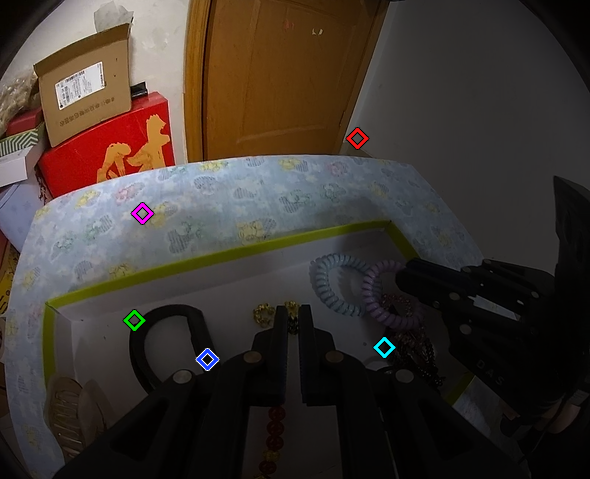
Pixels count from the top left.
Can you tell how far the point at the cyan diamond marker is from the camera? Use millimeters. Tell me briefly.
The camera is 143 mm from the point at the cyan diamond marker.

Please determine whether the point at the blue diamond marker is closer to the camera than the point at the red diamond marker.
Yep.

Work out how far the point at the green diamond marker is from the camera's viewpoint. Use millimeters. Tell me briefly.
About 121 mm from the camera.

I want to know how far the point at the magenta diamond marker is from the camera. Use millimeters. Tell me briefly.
The camera is 177 mm from the point at the magenta diamond marker.

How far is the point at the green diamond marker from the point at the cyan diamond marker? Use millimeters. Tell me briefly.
Around 175 mm.

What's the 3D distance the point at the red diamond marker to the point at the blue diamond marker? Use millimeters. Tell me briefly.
Straight line: 1453 mm.

